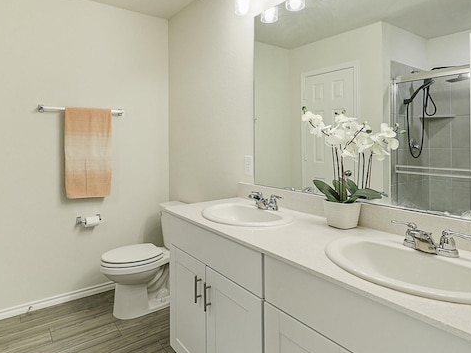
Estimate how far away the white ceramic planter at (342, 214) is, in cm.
133.3
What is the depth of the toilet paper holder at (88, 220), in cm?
246.9
